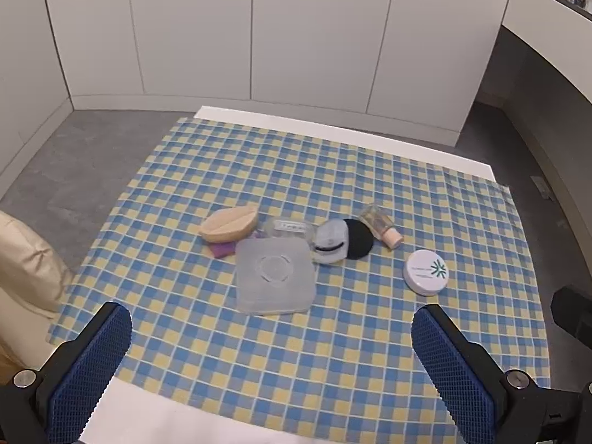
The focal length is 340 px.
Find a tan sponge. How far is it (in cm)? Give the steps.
Location: (230, 222)
Endpoints: (198, 229), (258, 221)
Size in the image = √((258 - 198)² + (229 - 221)²) = 61 px
Actual size ≈ 6.8 cm
Depth = focal length × actual size / size in the image = 340 × 6.8 / 61 = 37.9 cm
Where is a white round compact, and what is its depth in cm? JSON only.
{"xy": [426, 272], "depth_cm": 35.4}
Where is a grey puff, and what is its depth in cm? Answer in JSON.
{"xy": [331, 243], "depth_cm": 37.2}
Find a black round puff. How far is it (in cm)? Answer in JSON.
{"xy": [359, 239], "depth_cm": 38.6}
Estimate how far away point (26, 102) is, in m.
1.069
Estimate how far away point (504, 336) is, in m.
0.312
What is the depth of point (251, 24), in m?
1.069
